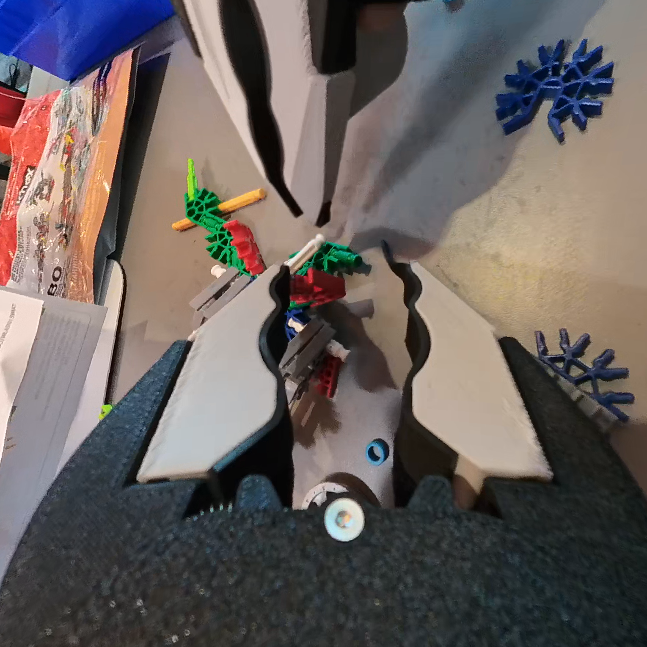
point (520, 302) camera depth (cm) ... 12
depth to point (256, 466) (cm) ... 7
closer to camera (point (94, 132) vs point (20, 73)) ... point (94, 132)
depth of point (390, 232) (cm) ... 16
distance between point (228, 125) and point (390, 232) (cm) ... 16
